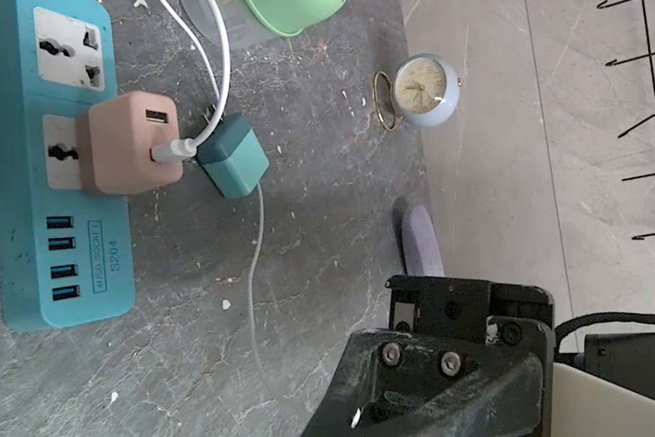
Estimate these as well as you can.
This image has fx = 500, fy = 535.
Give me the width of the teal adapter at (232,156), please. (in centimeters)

Probably around 4 cm.

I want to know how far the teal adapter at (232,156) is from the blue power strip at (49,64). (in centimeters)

Roughly 13 cm.

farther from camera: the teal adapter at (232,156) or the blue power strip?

Probably the teal adapter.

